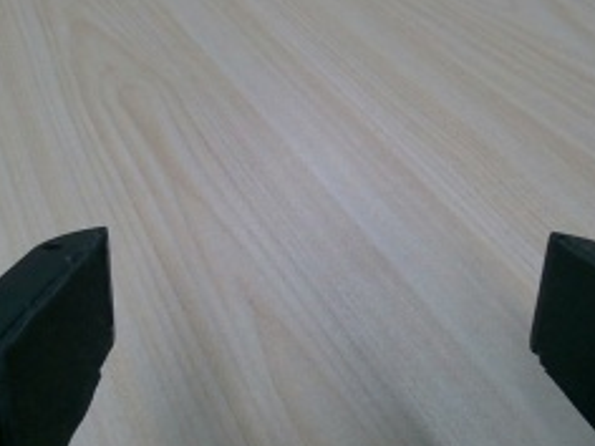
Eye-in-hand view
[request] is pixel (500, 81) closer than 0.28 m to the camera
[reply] yes
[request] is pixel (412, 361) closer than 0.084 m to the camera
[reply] no
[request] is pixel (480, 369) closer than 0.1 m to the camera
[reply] no
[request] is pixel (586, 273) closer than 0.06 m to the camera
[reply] no
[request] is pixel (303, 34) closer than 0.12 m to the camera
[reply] no
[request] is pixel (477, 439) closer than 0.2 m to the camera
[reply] yes
